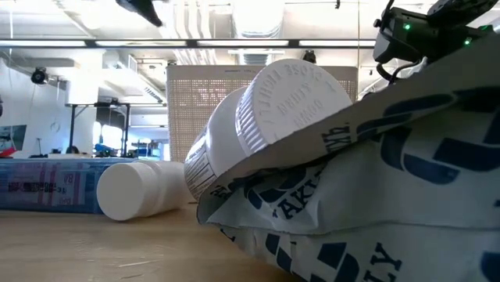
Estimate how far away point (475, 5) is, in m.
0.352
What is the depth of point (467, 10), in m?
0.353
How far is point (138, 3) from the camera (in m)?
0.434
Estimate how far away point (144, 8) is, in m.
0.435
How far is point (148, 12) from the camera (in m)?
0.434
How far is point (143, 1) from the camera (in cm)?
43.9
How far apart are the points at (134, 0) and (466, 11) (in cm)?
50.6
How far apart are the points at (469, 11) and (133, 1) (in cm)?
51.0
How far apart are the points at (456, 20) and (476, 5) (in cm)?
2.6
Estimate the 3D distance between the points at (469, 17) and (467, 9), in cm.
1.3
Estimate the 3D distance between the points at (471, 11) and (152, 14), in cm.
48.2
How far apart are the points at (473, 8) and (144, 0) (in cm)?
50.5
